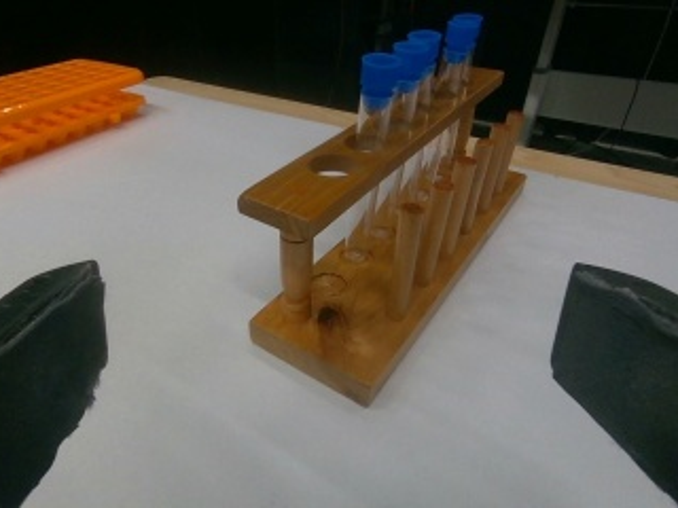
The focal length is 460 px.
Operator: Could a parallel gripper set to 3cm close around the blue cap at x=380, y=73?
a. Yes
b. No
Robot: a.
